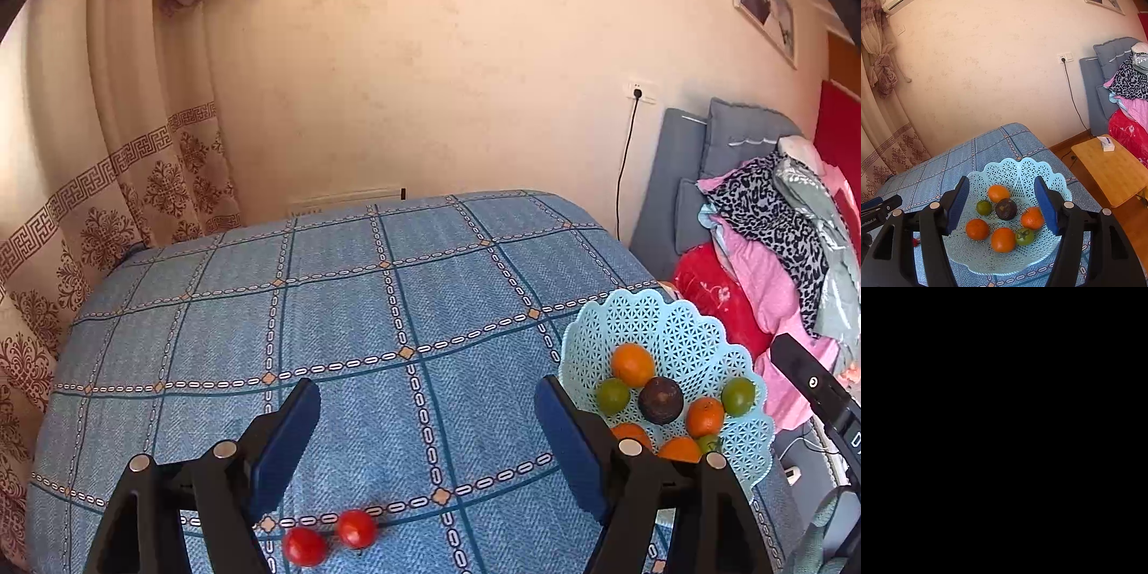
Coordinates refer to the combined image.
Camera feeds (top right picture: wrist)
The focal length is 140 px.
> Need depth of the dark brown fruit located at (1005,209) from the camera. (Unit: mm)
200 millimetres.
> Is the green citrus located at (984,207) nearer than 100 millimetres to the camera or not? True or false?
False.
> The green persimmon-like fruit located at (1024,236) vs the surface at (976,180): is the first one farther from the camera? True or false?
False.
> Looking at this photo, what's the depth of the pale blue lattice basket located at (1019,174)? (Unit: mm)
263 millimetres.
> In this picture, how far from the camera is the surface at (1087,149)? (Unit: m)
0.866 metres.
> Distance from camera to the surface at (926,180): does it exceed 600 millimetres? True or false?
False.
